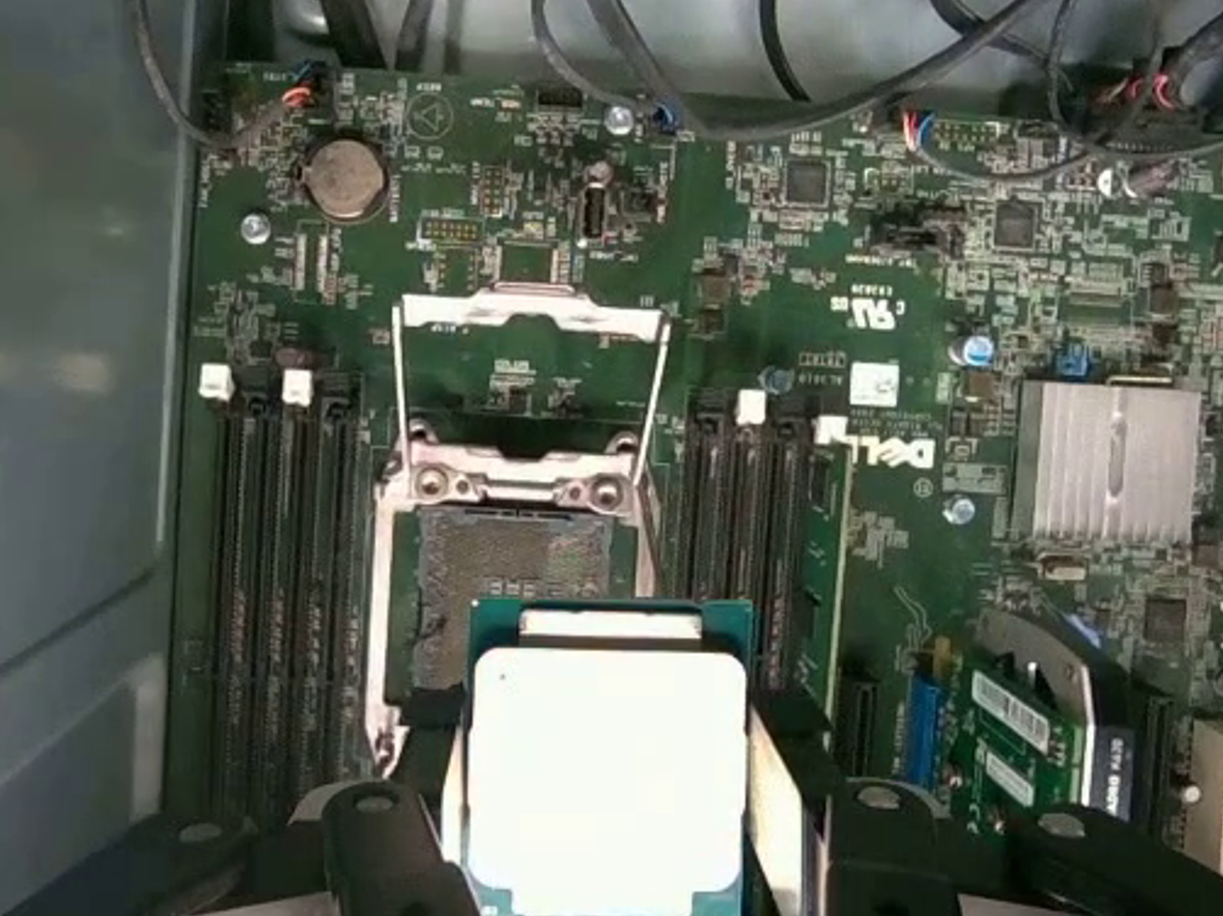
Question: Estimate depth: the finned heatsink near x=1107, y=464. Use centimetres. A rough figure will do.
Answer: 26 cm

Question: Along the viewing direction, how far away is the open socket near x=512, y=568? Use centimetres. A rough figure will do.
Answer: 26 cm

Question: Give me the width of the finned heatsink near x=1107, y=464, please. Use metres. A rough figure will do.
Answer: 0.05 m

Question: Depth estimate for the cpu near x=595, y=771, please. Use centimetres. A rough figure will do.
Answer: 14 cm

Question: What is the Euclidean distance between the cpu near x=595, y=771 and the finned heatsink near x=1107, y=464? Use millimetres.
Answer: 184 mm

